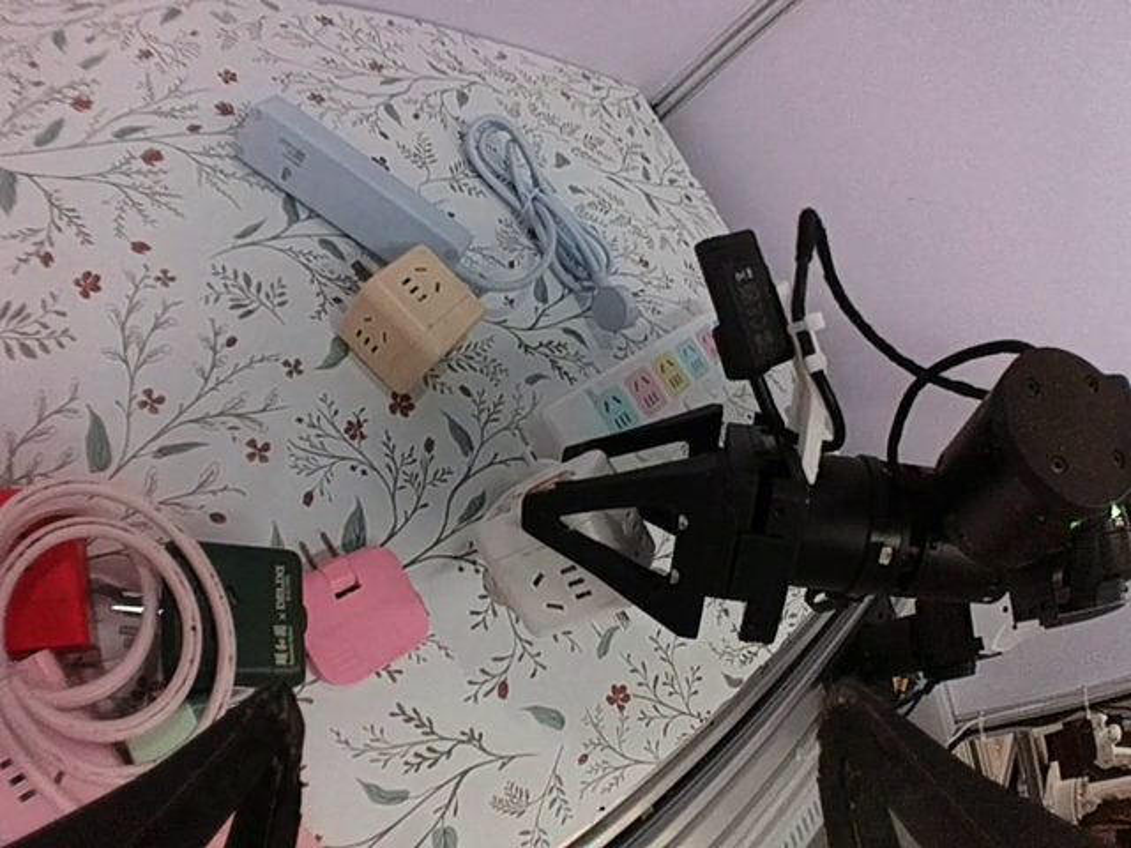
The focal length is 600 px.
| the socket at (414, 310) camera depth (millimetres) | 310 |
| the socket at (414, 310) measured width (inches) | 3 |
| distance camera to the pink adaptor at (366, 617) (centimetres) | 27 |
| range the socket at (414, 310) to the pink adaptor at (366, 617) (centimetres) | 16 |
